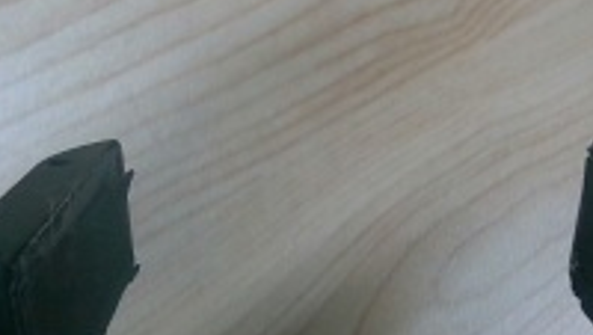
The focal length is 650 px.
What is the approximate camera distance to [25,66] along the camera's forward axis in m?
0.15

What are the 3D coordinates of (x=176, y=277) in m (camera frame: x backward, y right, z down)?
(-0.137, -0.026, 0.024)

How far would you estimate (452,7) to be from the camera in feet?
0.54

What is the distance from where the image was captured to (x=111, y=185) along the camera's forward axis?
10.0cm

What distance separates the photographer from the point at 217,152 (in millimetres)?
147

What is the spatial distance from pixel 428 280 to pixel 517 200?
0.03 meters

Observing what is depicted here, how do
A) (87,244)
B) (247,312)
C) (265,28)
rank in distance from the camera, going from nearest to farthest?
1. (87,244)
2. (247,312)
3. (265,28)

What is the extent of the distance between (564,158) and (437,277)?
0.04 m

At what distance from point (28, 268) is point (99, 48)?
89 mm

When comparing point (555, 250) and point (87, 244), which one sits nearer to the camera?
point (87, 244)

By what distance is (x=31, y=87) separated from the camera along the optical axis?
14.8cm

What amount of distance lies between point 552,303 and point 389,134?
0.175 feet

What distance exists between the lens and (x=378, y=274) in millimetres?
141

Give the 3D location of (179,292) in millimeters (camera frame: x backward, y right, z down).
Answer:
(-136, -25, 27)

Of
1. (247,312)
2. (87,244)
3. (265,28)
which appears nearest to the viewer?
(87,244)

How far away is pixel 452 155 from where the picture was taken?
0.497 feet

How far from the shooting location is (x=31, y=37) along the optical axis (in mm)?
151

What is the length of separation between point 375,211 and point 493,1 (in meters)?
0.07

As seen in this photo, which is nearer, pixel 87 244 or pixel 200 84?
pixel 87 244

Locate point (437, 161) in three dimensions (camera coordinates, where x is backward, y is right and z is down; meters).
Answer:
(-0.151, 0.033, -0.001)

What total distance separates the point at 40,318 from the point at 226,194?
0.07 meters

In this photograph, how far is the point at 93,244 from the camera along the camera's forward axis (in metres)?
0.09
